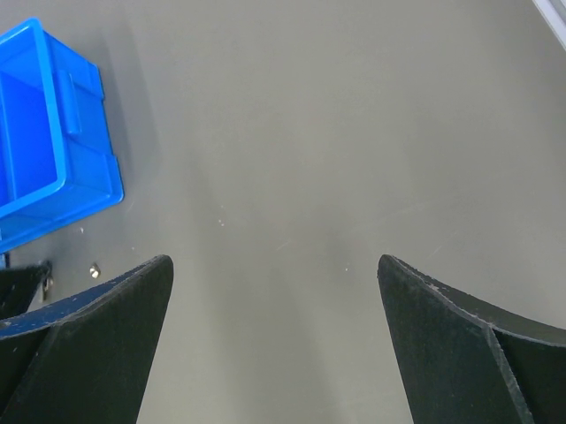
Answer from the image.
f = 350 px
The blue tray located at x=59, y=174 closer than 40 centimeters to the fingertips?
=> yes
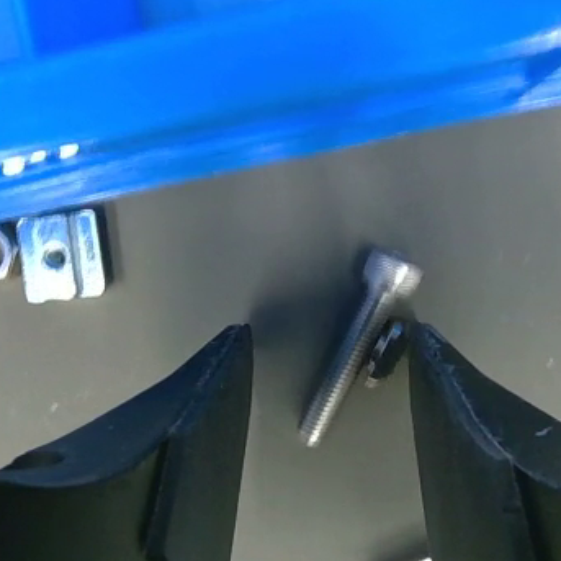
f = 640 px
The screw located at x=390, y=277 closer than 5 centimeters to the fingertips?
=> yes
